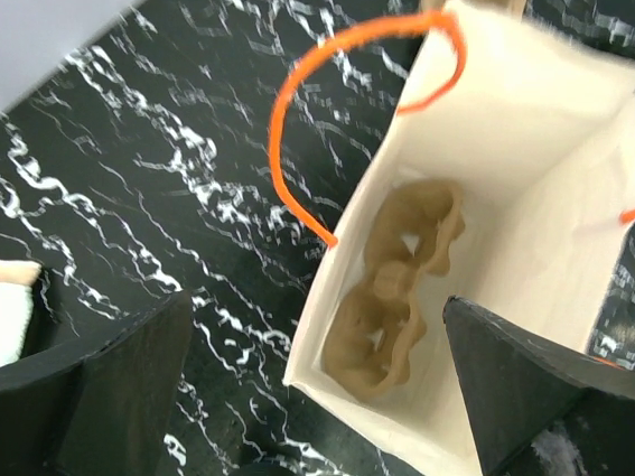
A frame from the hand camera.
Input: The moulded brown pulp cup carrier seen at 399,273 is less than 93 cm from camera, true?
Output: yes
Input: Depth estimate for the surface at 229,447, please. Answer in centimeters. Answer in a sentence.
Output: From the viewpoint of this photo, the surface at 229,447 is 42.0 cm away.
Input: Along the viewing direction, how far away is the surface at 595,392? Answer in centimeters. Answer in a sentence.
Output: From the lens, the surface at 595,392 is about 6.8 cm away.
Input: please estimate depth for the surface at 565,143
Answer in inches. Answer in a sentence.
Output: The depth of the surface at 565,143 is 11.0 in.
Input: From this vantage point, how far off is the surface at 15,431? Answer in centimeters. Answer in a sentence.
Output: In camera coordinates, the surface at 15,431 has a depth of 6.3 cm.
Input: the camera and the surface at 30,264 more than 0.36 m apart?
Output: yes
